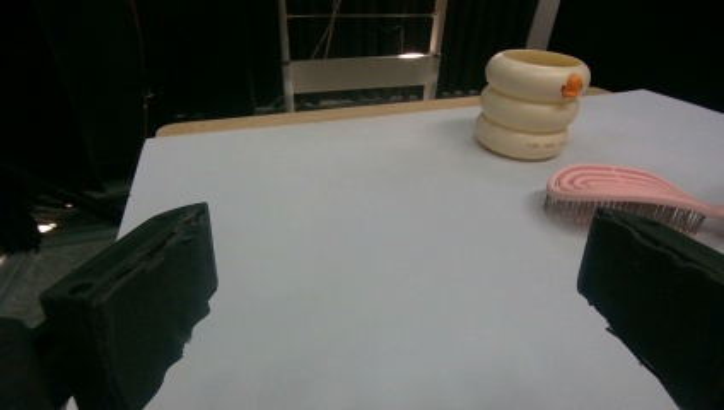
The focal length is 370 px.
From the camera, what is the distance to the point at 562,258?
0.274 metres

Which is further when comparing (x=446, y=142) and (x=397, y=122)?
(x=397, y=122)

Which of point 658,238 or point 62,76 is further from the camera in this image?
point 62,76

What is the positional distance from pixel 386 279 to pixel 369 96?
2215 mm

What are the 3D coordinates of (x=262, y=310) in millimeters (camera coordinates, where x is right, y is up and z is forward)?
(-61, -64, 226)

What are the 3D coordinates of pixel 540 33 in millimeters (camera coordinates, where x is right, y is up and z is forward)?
(1125, 1087, 2320)

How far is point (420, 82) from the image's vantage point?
6.437 ft

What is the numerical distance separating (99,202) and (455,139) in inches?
52.88

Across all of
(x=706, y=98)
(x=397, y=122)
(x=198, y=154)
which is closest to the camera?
(x=198, y=154)

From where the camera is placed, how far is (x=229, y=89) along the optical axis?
1.713 meters

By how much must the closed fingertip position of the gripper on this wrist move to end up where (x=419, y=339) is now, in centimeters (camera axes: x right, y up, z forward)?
(2.3, -6.9, 9.9)

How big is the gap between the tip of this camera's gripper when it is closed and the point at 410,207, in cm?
21.3

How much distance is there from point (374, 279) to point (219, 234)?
0.126 m

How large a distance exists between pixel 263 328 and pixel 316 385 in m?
0.048

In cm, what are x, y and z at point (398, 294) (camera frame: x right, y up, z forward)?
(2.4, -5.8, 24.0)

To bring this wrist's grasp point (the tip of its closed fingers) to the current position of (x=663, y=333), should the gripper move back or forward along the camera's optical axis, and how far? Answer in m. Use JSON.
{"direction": "back", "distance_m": 0.044}

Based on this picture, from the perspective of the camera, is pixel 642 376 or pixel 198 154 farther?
pixel 198 154

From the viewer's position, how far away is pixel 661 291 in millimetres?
69

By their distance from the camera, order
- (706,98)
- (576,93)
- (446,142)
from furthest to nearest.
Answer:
(706,98) > (446,142) > (576,93)

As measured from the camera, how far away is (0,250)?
3.852 feet

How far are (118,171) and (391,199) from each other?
1485mm

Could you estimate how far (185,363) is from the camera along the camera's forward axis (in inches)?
7.68

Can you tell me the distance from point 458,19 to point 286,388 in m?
2.500

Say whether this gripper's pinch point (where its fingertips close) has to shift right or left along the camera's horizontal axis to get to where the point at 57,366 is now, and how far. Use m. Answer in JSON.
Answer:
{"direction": "left", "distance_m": 0.056}

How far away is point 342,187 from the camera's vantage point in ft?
1.145

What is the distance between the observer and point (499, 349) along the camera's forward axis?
0.208 metres

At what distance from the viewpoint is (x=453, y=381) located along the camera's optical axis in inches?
7.53
